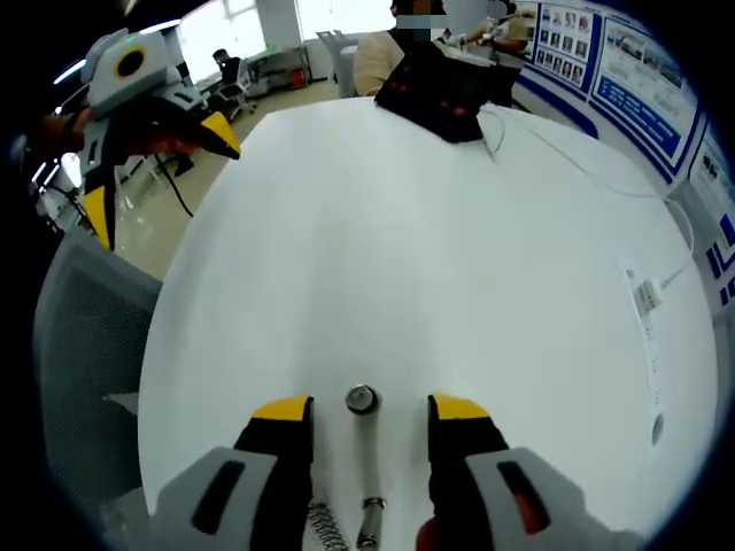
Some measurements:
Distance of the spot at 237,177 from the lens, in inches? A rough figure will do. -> 12 inches.
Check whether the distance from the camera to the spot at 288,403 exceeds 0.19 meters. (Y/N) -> N.
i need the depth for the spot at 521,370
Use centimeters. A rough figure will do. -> 15 centimeters.
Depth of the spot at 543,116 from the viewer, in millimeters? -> 1772 millimeters.
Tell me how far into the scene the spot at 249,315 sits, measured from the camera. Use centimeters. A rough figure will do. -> 18 centimeters.
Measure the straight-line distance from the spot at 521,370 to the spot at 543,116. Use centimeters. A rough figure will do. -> 325 centimeters.
